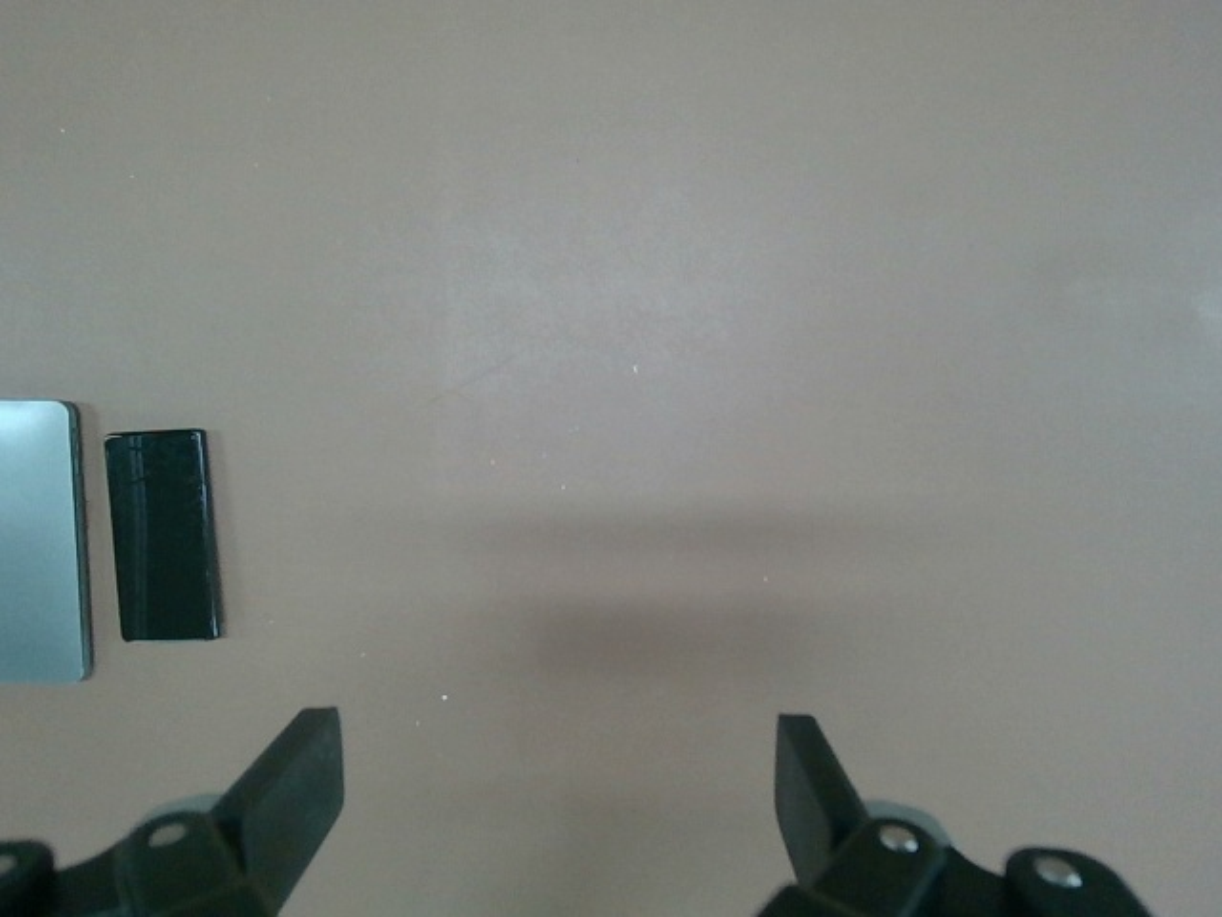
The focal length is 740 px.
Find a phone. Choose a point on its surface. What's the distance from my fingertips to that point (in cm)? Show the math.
Where the fingertips would meet: at (567, 730), depth ≈ 16.4 cm
Phone: at (167, 572), depth ≈ 54.3 cm
Forward = object depth − fingertip depth = 54.3 − 16.4 = 37.9 cm
Right of the fingertips ≈ -32.2 cm
Down from the fingertips ≈ 2.2 cm
Total distance = √(forward² + right² + down²) = √(37.9² + (-32.2)² + 2.2²) = 49.8 cm
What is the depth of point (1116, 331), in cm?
52.3
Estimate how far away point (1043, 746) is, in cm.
54.9
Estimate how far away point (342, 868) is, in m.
0.57
